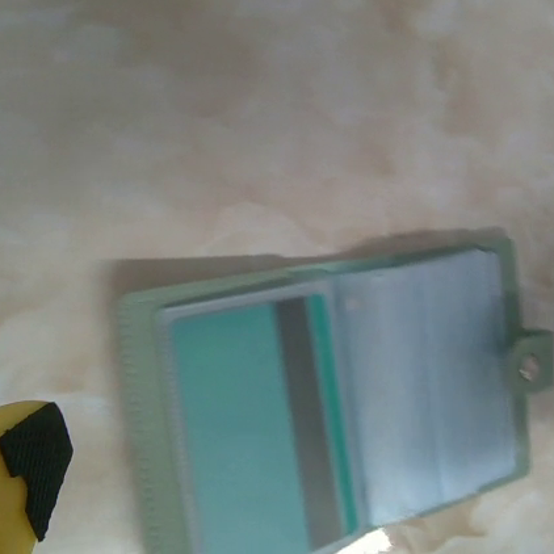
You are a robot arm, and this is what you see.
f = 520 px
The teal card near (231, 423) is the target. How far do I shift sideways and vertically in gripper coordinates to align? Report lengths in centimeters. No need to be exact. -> Left by 3 cm; down by 5 cm
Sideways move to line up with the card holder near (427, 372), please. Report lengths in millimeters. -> Right by 43 mm
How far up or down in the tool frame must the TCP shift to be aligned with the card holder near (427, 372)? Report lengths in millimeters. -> Down by 60 mm
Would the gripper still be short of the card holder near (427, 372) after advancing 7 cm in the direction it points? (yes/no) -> Yes
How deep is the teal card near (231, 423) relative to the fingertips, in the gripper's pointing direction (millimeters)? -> About 53 mm
